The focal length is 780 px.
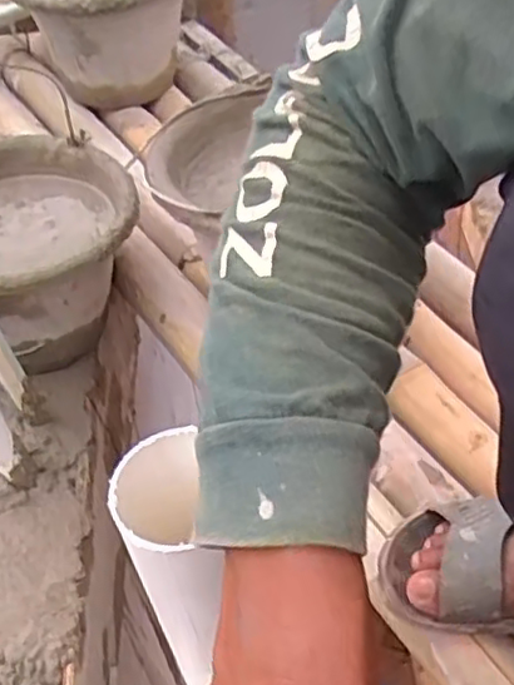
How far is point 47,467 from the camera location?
2.421 ft

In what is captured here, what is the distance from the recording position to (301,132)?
29.4 centimetres

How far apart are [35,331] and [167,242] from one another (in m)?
0.196

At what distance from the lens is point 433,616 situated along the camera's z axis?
1.727 ft

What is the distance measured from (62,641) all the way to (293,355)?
1.500 ft

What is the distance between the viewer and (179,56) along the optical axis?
3.892 feet

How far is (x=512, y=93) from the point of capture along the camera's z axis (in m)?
0.236

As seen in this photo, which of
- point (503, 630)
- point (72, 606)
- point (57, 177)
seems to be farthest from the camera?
point (57, 177)

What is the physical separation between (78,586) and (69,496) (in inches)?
3.81

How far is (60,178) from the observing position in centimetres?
86.6

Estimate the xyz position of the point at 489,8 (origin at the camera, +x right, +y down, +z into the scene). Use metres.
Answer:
(0.068, -0.097, 0.240)

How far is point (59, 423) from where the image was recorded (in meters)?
0.797

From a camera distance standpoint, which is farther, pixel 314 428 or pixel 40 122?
pixel 40 122

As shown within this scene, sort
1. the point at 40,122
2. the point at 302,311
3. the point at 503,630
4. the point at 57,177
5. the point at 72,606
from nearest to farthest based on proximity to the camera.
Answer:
the point at 302,311 < the point at 503,630 < the point at 72,606 < the point at 57,177 < the point at 40,122

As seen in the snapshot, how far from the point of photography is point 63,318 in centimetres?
79.2

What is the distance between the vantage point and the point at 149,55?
1123 millimetres

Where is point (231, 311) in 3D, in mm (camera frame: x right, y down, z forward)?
(-10, -11, 293)

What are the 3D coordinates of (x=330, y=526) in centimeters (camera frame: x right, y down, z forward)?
(2.4, 6.0, 25.0)

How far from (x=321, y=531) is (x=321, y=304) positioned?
7.9 centimetres

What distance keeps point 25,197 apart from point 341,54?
0.636 m

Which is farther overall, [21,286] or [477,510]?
[21,286]

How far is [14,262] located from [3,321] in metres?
0.059

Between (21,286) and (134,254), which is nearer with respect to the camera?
(21,286)
